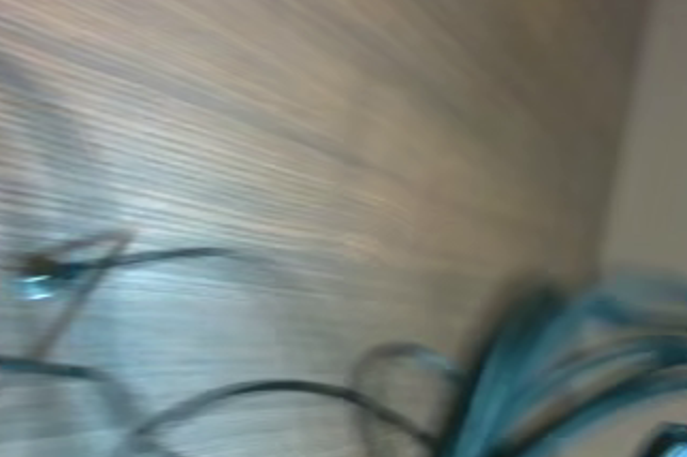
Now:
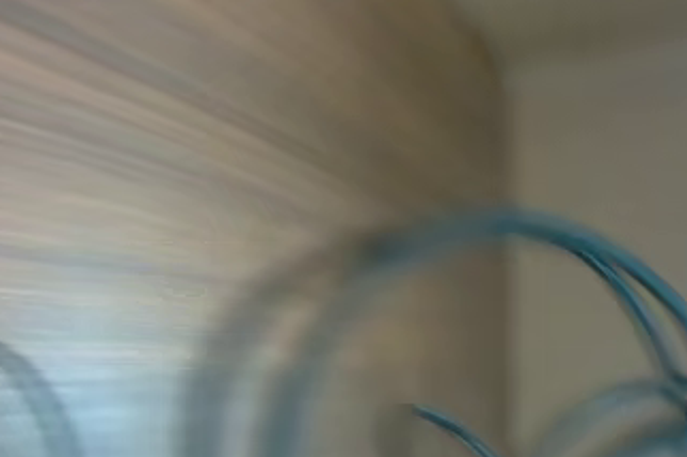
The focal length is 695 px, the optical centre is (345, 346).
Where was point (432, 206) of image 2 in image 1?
[544, 97]
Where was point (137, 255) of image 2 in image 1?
[190, 78]
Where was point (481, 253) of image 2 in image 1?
[584, 165]
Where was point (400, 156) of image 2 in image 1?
[521, 28]
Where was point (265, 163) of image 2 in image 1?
out of view
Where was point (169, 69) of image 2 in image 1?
out of view
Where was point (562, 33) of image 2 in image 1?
out of view
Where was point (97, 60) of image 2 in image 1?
out of view
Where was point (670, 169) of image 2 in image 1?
out of view
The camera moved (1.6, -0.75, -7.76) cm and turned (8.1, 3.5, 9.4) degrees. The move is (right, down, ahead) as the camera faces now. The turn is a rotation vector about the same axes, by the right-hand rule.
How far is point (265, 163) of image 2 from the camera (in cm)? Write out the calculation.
Match in image 1: out of view, so can't triangulate
Depth ≈ 45.5 cm
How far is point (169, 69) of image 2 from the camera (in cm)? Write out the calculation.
Match in image 1: out of view, so can't triangulate
Depth ≈ 37.9 cm
